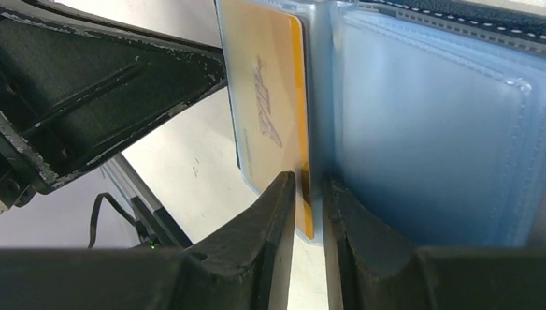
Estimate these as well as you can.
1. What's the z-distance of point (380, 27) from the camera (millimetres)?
Somewhere near 97 mm.
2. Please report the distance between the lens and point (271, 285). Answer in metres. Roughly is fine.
I'd estimate 0.09 m.
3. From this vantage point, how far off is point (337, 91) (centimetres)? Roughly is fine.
Somewhere near 12 cm.
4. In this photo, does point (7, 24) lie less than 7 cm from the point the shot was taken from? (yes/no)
no
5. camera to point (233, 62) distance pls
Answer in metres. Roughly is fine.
Looks like 0.16 m.
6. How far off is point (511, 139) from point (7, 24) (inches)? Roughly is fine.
Approximately 7 in.
